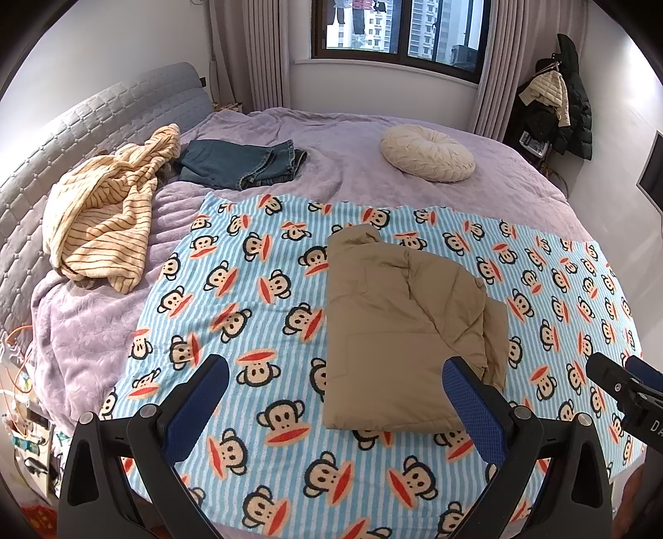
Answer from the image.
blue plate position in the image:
not in view
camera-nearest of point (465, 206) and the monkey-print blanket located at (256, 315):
the monkey-print blanket located at (256, 315)
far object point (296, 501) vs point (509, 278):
point (509, 278)
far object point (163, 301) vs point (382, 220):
point (382, 220)
